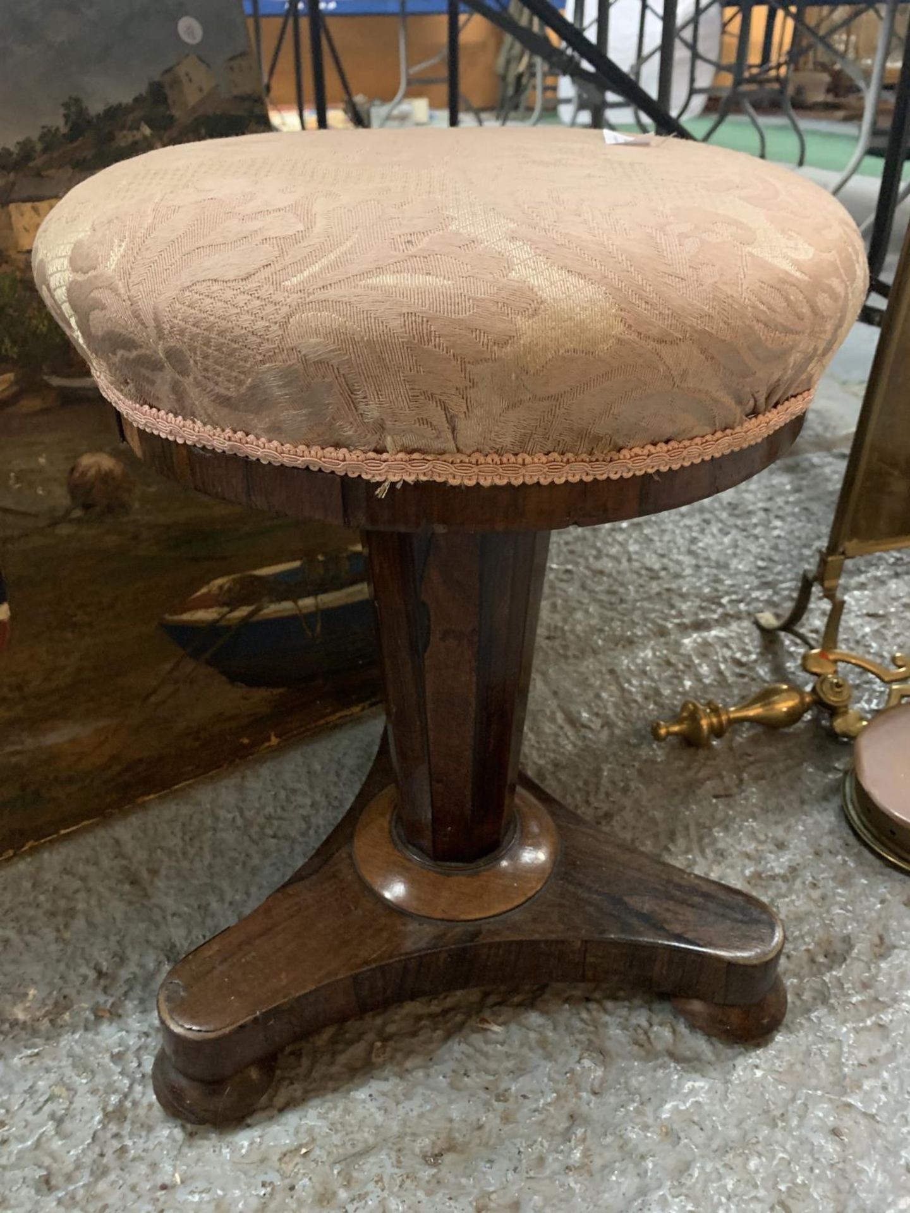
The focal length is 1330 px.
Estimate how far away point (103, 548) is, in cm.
87.7
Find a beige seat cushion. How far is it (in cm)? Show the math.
Location: (453, 299)
Edges: (40, 287), (859, 304)
Apparent span = √((859 − 40)² + (304 − 287)²) = 819 px
True span ≈ 33.3 cm
Depth = focal length × true span ÷ apparent span = 1330 × 33.3 ÷ 819 = 54.1 cm
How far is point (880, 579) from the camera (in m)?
1.209
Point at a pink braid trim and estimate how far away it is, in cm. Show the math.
Location: (457, 461)
Edges: (103, 393), (802, 412)
Apparent span = √((802 − 103)² + (412 − 393)²) = 699 px
True span ≈ 28.7 cm
Depth = focal length × true span ÷ apparent span = 1330 × 28.7 ÷ 699 = 54.6 cm
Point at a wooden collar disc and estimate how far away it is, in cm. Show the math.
Location: (455, 879)
Edges: (356, 864), (552, 866)
Apparent span = √((552 − 356)² + (866 − 864)²) = 196 px
True span ≈ 12.1 cm
Depth = focal length × true span ÷ apparent span = 1330 × 12.1 ÷ 196 = 82.1 cm
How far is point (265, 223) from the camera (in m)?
0.543
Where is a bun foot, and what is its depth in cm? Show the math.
Location: (210, 1093)
Edges: (155, 1093), (267, 1090)
Apparent span = √((267 − 155)² + (1093 − 1090)²) = 112 px
True span ≈ 6.2 cm
Depth = focal length × true span ÷ apparent span = 1330 × 6.2 ÷ 112 = 73.6 cm
